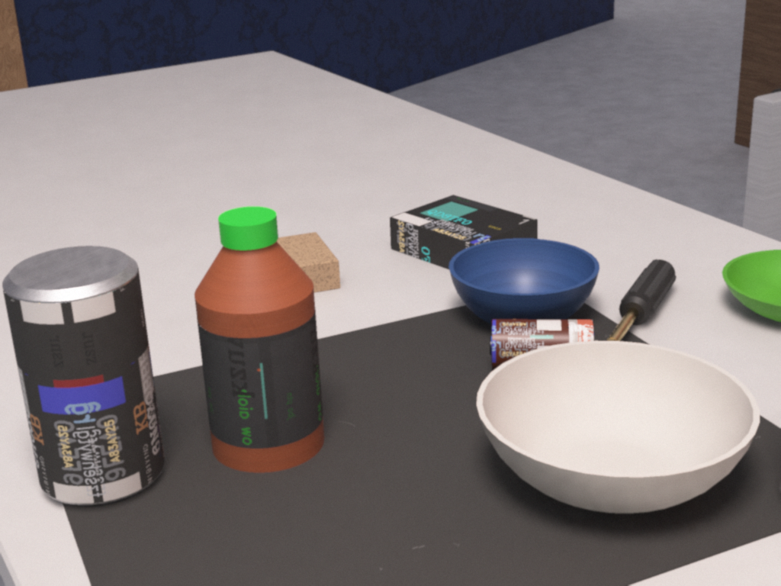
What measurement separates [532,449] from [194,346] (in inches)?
10.29

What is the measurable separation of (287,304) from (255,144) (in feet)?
2.118

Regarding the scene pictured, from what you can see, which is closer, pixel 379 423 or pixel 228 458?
pixel 228 458

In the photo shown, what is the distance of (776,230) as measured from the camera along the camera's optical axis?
75.21 inches

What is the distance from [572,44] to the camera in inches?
195.57

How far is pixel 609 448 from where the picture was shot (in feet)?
2.029

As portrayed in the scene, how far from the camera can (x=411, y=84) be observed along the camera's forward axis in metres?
4.385

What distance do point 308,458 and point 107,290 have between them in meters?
0.149

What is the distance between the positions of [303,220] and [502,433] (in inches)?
16.72

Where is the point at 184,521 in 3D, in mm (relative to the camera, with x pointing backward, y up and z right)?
(-578, -115, -103)

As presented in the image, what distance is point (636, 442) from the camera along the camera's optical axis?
622 millimetres

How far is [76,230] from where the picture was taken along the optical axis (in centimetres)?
98.2

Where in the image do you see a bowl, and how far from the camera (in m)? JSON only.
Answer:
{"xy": [617, 423], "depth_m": 0.635}

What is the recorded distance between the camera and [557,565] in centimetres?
53.4

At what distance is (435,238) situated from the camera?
870 mm

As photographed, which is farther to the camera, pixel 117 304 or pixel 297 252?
pixel 297 252

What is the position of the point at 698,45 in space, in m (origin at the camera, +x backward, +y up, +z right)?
(-4.855, 1.046, 1.301)

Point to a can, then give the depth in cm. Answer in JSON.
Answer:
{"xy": [85, 373], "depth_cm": 55.9}

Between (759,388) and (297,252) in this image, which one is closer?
(759,388)
